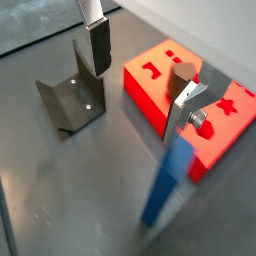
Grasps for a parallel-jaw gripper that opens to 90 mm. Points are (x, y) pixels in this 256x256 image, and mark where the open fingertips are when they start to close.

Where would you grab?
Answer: [[152, 158], [188, 192]]

